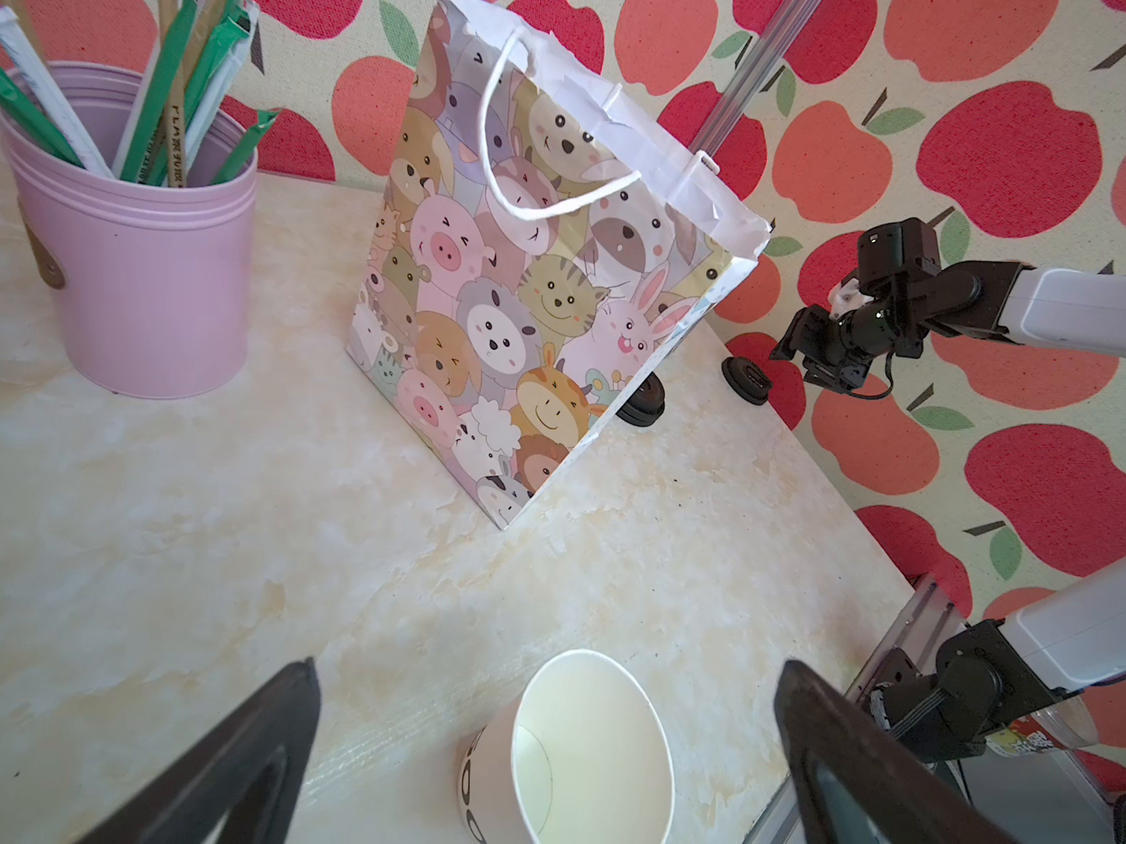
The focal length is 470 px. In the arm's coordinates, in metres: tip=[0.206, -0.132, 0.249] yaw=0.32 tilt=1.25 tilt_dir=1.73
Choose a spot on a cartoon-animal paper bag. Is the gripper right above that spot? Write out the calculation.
Cartoon-animal paper bag: at (522, 292)
Going straight down, the gripper lands at: (345, 813)
Gap right in the picture ≈ 0.019 m
Gap up in the picture ≈ 0.226 m
Picture right, in the arm's axes = (cos(yaw), sin(yaw)) = (cos(0.32), sin(0.32)) = (0.949, 0.315)
Picture up, in the arm's axes = (-sin(yaw), cos(yaw)) = (-0.315, 0.949)
Move = gap right × picture right + gap up × picture up = 0.019 × (0.949, 0.315) + 0.226 × (-0.315, 0.949) = (-0.053, 0.220) m
Goal = tip + move = (0.206, -0.132) + (-0.053, 0.220) = (0.153, 0.088) m
Distance to move = √((-0.053)² + 0.220²) = 0.226 m
Lined up (within 0.02 m)? 0.226 ≥ 0.02, so no
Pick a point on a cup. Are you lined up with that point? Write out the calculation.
Cup: at (582, 746)
Going straight down, the gripper lands at: (345, 813)
Gap right in the picture ≈ 0.133 m
Gap up in the picture ≈ 0.033 m
Picture right, in the arm's axes = (cos(yaw), sin(yaw)) = (cos(0.32), sin(0.32)) = (0.949, 0.315)
Picture up, in the arm's axes = (-sin(yaw), cos(yaw)) = (-0.315, 0.949)
Move = gap right × picture right + gap up × picture up = 0.133 × (0.949, 0.315) + 0.033 × (-0.315, 0.949) = (0.116, 0.073) m
Goal = tip + move = (0.206, -0.132) + (0.116, 0.073) = (0.322, -0.059) m
Distance to move = √(0.116² + 0.073²) = 0.137 m
Lined up (within 0.02 m)? 0.137 ≥ 0.02, so no
